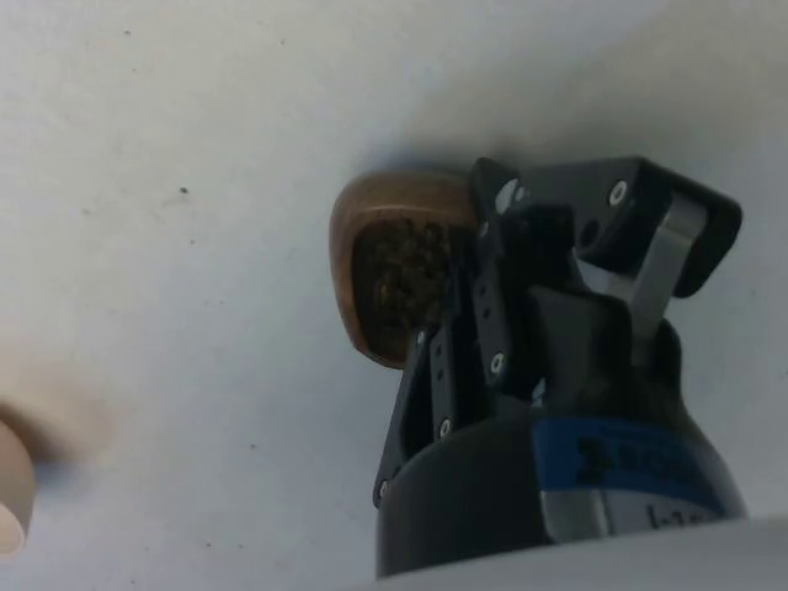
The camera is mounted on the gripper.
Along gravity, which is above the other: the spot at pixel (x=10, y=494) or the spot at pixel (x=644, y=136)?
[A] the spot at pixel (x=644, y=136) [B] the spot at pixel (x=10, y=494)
[B]
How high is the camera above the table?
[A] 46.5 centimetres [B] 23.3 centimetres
[B]
